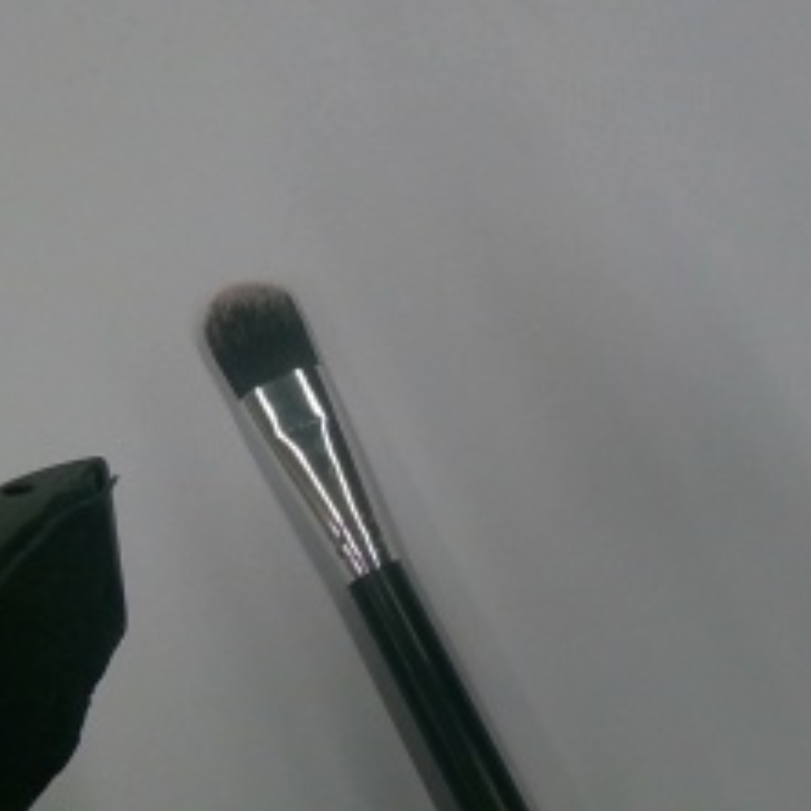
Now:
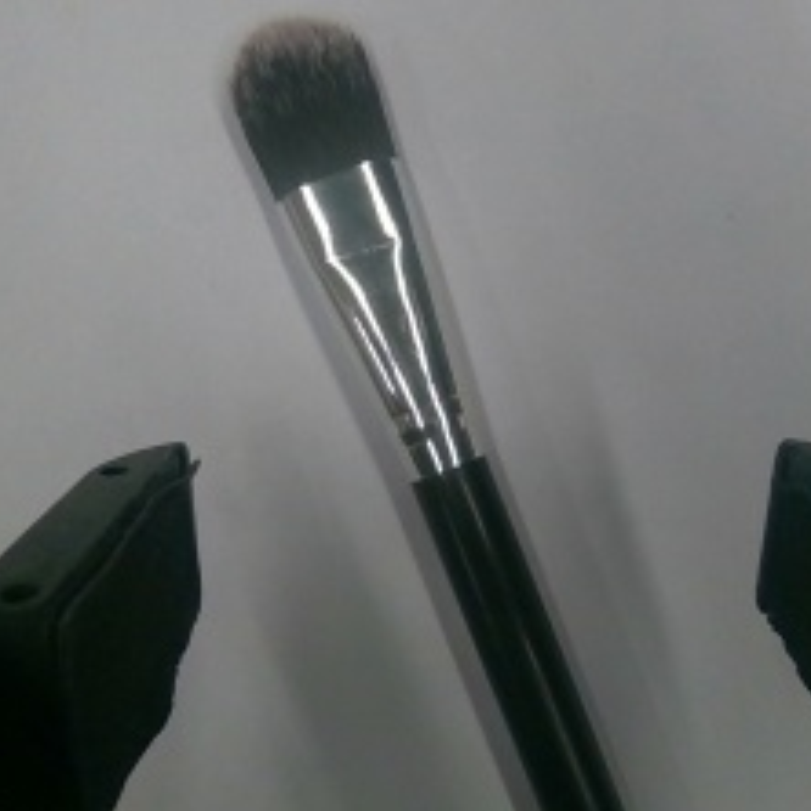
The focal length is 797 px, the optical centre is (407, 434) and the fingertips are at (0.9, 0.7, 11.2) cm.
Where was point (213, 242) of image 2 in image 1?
[193, 434]
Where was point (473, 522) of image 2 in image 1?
[395, 609]
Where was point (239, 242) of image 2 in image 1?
[213, 435]
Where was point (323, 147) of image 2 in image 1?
[268, 362]
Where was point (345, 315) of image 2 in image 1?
[293, 475]
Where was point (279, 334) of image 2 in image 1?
[246, 496]
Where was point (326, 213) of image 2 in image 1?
[273, 403]
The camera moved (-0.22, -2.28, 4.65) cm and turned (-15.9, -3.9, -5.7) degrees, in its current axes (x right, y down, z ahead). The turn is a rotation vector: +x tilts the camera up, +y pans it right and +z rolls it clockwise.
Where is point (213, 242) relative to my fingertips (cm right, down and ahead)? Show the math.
Same point in image 1: (193, 434)
Lens distortion: small
With the camera's turn undone = (193, 434) rotated by (15.9, 3.9, 5.7) degrees = (255, 189)
Disparity in y = 189 - 242 = -53 px
Pixels from centre = 189 - 434 = -245 px
Depth = (focal length * move down - pixels from centre * move ahead) / disparity = (797 * (-2.28) - (-245) * 4.65) / (-53) = (-1817.16 - (-1139.25)) / (-53) = -677.91 / (-53) = 12.8 cm
Right of the camera = (x - centre x) * depth / focal length = (213 - 407) * 12.8 / 797 = -3.1 cm
Down from the camera = (y - centre y) * depth / focal length = (242 - 434) * 12.8 / 797 = -3.1 cm
Offset = (right, down, depth) - fingertips = (-3.1, -3.1, 12.8) - (0.9, 0.7, 11.2) = (-4.0, -3.8, 1.6) cm
Between the fingers? no
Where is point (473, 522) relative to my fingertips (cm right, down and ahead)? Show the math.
Same point in image 1: (395, 609)
Lens distortion: small
With the camera's turn undone = (395, 609) rotated by (15.9, 3.9, 5.7) degrees = (443, 386)
Disparity in y = 386 - 522 = -136 px
Pixels from centre = 386 - 434 = -48 px
Depth = (focal length * move down - pixels from centre * move ahead) / disparity = (797 * (-2.28) - (-48) * 4.65) / (-136) = (-1817.16 - (-223.2)) / (-136) = -1593.96 / (-136) = 11.7 cm
Right of the camera = (x - centre x) * depth / focal length = (473 - 407) * 11.7 / 797 = 1.0 cm
Down from the camera = (y - centre y) * depth / focal length = (522 - 434) * 11.7 / 797 = 1.3 cm
Offset = (right, down, depth) - fingertips = (1.0, 1.3, 11.7) - (0.9, 0.7, 11.2) = (0.1, 0.6, 0.5) cm
Between the fingers? yes
